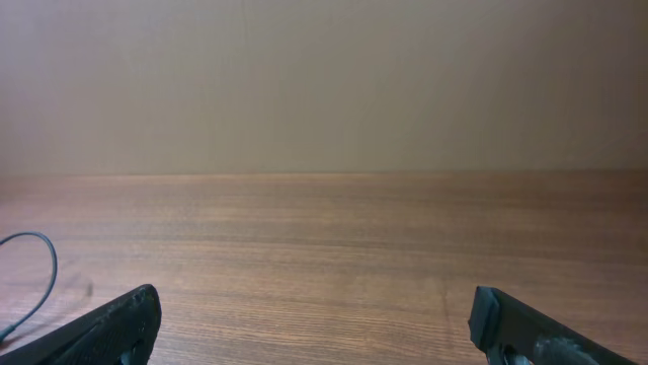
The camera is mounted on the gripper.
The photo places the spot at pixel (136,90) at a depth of 631 mm.
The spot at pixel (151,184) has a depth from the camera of 660 mm.
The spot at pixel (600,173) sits 554 mm from the camera.
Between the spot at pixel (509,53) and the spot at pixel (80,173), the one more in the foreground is the spot at pixel (509,53).
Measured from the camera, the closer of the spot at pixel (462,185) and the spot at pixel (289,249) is the spot at pixel (289,249).
